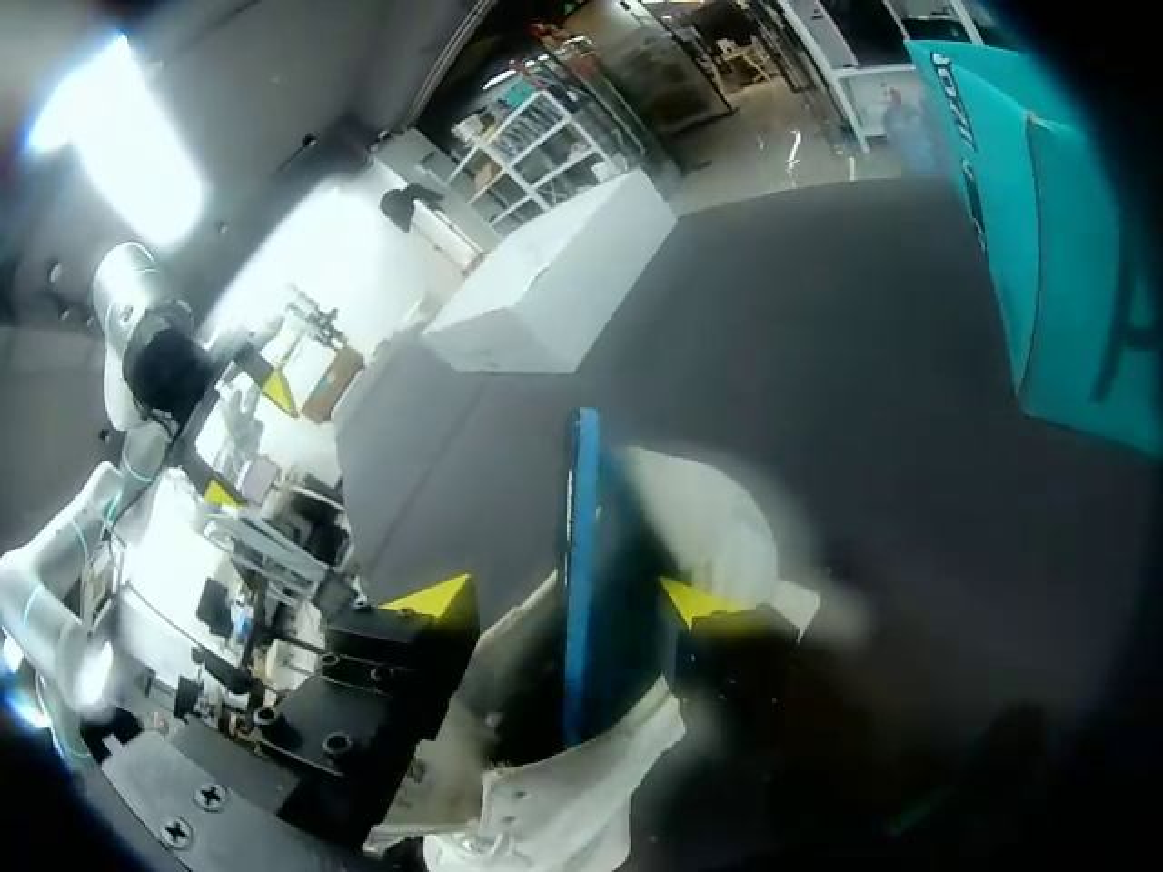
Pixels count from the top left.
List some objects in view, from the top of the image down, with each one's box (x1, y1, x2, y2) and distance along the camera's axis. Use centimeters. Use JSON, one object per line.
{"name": "white box", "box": [423, 171, 676, 372], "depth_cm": 36.6}
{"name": "brown cardboard box", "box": [302, 347, 365, 423], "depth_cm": 349.5}

